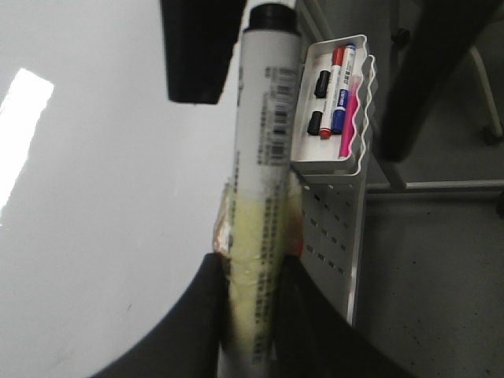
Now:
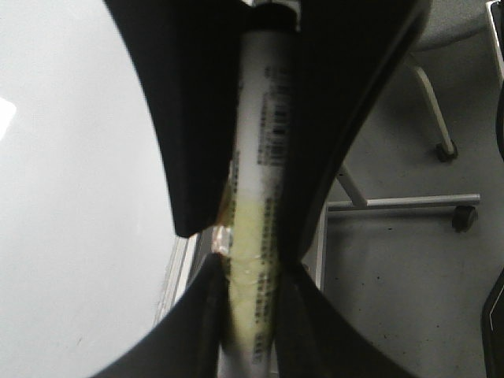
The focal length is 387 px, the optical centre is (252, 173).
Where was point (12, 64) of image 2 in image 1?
[62, 34]
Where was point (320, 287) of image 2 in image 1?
[356, 269]
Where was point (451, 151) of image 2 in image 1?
[499, 134]
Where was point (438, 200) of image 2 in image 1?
[482, 185]
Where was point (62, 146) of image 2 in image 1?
[112, 118]
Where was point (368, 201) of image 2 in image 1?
[407, 185]
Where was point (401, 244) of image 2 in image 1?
[440, 229]
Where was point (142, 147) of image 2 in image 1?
[188, 120]
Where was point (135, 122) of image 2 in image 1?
hidden
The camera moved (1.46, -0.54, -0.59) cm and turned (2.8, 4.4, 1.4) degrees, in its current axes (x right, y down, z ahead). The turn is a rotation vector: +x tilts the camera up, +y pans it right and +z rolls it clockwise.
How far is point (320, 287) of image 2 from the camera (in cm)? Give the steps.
Same point in image 1: (356, 269)
Lens distortion: small
With the camera's turn undone = (356, 269) rotated by (-2.8, -4.4, -1.4) degrees = (328, 285)
Disparity in x = 328 - 320 = 8 px, too small to triangulate
Estimated depth ≈ 69.5 cm
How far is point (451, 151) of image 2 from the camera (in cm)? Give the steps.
Same point in image 1: (499, 134)
Lens distortion: small
With the camera's turn undone = (499, 134) rotated by (-2.8, -4.4, -1.4) degrees = (457, 149)
Disparity in x = 457 - 451 = 6 px, too small to triangulate
Estimated depth ≈ 113.2 cm
